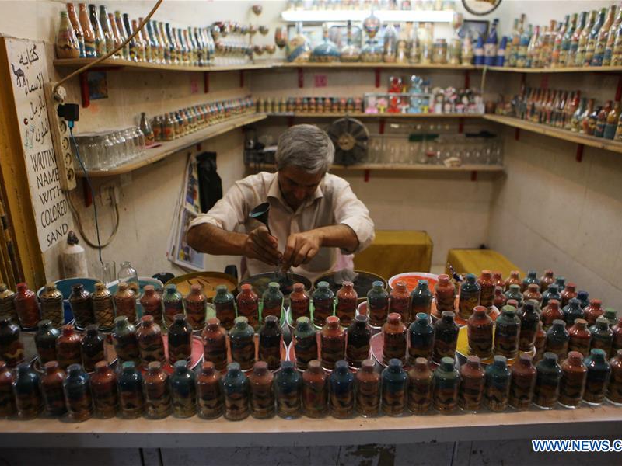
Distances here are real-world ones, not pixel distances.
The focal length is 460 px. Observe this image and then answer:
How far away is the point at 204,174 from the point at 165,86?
820mm

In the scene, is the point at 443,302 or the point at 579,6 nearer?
the point at 443,302

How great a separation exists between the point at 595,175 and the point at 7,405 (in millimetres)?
3458

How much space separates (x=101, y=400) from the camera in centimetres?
116

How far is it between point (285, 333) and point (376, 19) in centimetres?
379

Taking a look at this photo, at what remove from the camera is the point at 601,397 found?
123cm

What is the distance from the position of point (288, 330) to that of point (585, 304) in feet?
3.21

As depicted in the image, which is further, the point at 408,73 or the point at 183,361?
the point at 408,73

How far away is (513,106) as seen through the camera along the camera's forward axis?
4.24 meters

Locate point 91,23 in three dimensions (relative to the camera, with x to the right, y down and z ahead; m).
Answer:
(-1.04, -0.99, 2.15)

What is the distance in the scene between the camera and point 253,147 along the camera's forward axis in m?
4.85

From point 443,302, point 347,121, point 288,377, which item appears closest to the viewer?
point 288,377

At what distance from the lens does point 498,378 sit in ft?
3.84

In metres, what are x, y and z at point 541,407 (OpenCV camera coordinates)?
(0.61, 0.46, 1.22)

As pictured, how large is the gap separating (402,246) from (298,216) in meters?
2.32

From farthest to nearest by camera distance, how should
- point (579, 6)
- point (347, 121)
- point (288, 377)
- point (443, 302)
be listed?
point (347, 121) → point (579, 6) → point (443, 302) → point (288, 377)

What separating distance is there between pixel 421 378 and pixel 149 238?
7.41 ft

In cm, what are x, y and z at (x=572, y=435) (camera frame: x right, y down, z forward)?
(68, 53, 120)

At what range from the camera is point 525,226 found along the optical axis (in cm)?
426

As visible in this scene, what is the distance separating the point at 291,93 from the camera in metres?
4.96

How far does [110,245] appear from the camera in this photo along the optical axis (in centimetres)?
246

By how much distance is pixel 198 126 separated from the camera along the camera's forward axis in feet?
11.4

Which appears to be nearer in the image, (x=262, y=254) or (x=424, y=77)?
(x=262, y=254)
